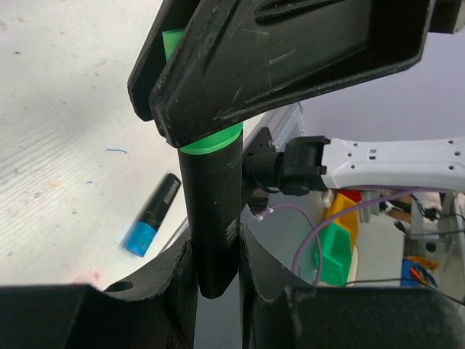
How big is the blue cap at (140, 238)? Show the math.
Physical size ≈ 3.4 cm
Endpoints: (132, 252), (148, 225)
Apparent size = √((148 - 132)² + (252 - 225)²) = 31 px
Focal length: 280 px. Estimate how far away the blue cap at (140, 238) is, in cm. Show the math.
Depth = focal length × physical size / apparent size = 280 × 3.4 / 31 = 30.7 cm
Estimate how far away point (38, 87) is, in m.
0.24
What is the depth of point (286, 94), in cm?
7.7
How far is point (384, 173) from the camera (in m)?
0.38
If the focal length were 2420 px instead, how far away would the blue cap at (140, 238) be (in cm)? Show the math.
Depth = focal length × physical size / apparent size = 2420 × 3.4 / 31 = 265.4 cm
